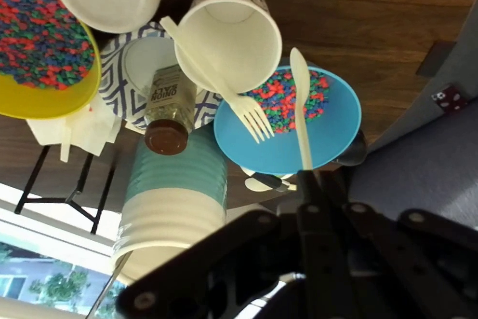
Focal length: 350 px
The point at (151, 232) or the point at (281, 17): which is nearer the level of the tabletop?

point at (281, 17)

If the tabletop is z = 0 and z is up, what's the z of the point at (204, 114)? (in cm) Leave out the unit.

3.3

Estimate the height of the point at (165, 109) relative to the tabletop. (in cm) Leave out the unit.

8.1

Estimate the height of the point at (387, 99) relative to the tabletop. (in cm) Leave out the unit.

0.0

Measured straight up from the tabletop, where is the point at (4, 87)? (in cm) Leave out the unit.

4.5

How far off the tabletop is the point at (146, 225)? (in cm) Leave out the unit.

17.5

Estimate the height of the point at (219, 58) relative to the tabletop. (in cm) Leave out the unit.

11.2

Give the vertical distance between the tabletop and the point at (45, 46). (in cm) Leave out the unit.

2.6

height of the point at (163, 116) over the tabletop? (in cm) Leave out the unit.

9.2

